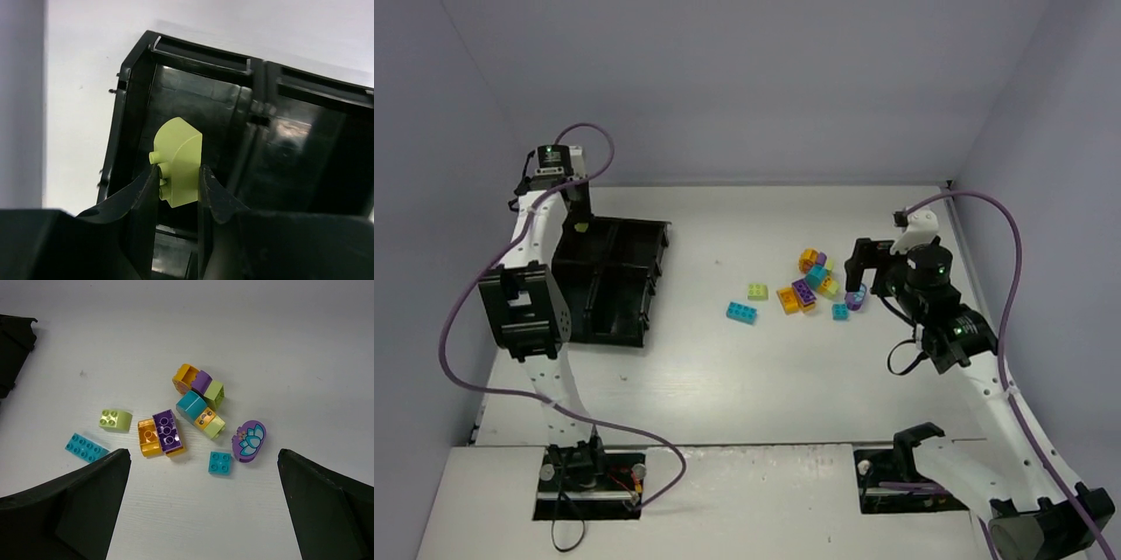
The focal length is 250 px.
fingertip plane to the loose legos near (167,434) = 151 millimetres
the loose legos near (167,434) offset from gripper (L/R) = left 53 millimetres
